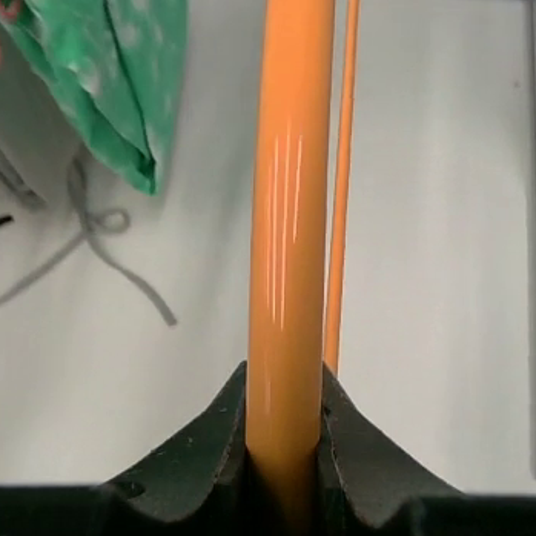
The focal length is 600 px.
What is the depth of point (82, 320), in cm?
58.9
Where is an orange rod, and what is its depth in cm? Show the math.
Position in the image: (294, 91)
Endpoints: (252, 224), (324, 227)
Apparent span = sqrt((324 - 252)^2 + (227 - 224)^2) = 72 px
Actual span ≈ 1.1 cm
Distance from the camera = focal length * actual span / apparent span = 600 * 1.1 / 72 = 9.2 cm
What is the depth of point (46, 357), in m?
0.575
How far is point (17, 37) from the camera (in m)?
0.339
